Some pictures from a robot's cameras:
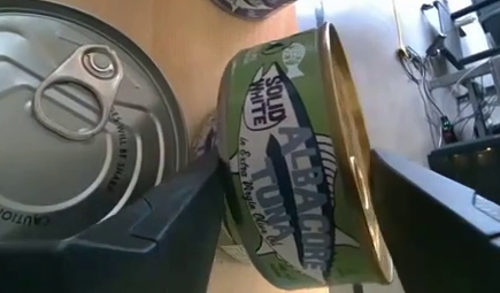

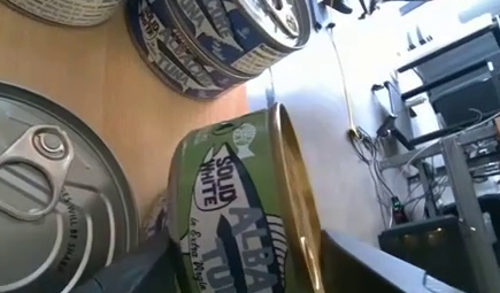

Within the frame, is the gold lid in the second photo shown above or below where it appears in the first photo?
below
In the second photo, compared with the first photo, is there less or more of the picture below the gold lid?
less
